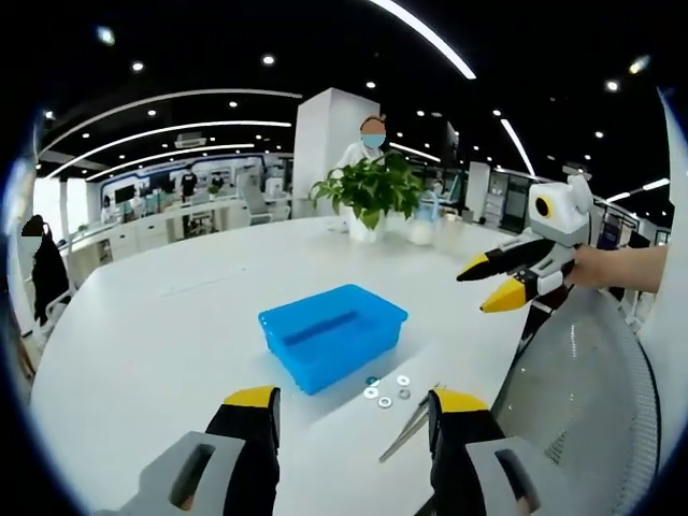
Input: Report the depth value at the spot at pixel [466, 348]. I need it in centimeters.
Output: approximately 31.1 cm
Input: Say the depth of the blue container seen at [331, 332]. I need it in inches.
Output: approximately 13.2 in
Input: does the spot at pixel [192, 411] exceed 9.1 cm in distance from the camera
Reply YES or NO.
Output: YES
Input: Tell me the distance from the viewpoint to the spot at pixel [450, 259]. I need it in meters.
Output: approximately 0.701 m
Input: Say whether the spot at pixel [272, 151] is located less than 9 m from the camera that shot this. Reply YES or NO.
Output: YES
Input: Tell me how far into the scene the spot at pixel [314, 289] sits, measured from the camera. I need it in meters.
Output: approximately 0.466 m
